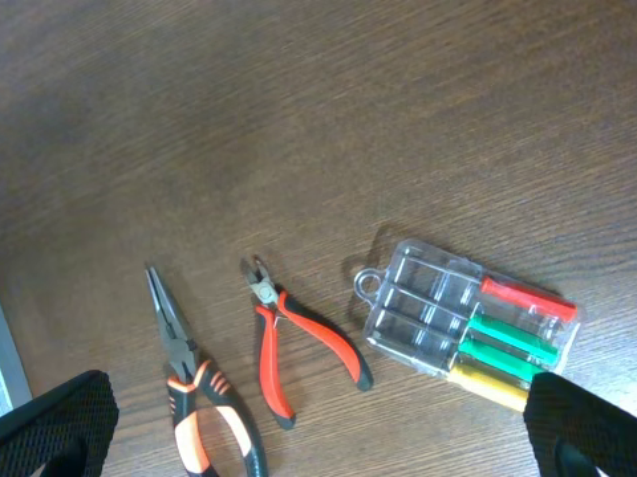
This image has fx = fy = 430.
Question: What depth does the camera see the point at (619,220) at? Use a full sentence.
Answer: Relative to the camera, the point at (619,220) sits at a depth of 0.253 meters.

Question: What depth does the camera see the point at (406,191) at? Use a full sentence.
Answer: The z-distance from the camera to the point at (406,191) is 0.277 meters.

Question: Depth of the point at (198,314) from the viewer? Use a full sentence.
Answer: The camera sees the point at (198,314) at a depth of 0.303 meters.

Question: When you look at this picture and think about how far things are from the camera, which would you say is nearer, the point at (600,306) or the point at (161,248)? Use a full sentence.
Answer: When the point at (600,306) and the point at (161,248) are compared by distance to the camera, the closer is the point at (600,306).

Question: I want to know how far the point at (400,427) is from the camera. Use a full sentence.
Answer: The camera is separated from the point at (400,427) by 0.275 meters.

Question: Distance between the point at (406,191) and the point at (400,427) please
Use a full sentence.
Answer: The distance separating the point at (406,191) and the point at (400,427) is roughly 0.152 meters.

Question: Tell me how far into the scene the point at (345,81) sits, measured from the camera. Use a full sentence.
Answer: The distance from the camera to the point at (345,81) is 0.286 meters.

